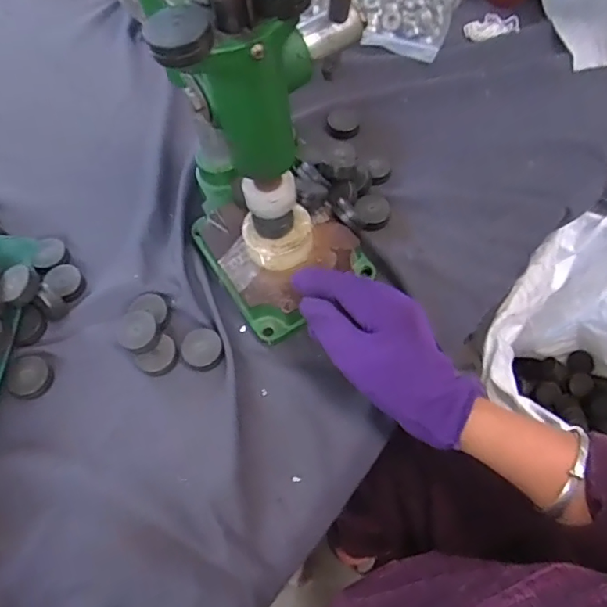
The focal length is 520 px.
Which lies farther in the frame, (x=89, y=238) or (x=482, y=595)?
(x=89, y=238)

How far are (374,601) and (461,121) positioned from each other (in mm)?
444

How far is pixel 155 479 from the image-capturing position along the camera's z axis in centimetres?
37.8

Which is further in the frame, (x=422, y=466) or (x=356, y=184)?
(x=356, y=184)

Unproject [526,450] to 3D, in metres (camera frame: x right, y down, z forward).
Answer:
(0.145, 0.096, 0.338)

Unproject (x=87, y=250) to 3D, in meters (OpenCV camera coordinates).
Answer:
(-0.204, -0.050, 0.488)

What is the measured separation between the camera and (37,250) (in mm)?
465

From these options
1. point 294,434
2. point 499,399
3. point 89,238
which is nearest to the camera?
point 294,434

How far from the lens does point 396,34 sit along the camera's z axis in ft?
1.936

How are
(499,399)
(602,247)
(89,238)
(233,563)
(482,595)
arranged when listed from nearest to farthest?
(482,595) → (233,563) → (499,399) → (89,238) → (602,247)

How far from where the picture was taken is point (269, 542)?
0.354 m

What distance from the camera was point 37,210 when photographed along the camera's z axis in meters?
0.515

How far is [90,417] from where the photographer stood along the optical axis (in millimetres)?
405

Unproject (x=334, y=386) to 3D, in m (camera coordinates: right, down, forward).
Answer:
(0.024, 0.064, 0.403)

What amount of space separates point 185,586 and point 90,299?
0.822 feet

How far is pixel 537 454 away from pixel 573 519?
0.046 metres

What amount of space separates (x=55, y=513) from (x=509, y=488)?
32.3 cm

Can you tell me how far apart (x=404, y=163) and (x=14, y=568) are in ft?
1.513

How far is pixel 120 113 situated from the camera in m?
0.562

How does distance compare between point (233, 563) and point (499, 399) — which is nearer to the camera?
point (233, 563)

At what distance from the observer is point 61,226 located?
503 millimetres

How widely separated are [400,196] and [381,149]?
63 millimetres

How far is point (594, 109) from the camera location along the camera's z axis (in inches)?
21.23
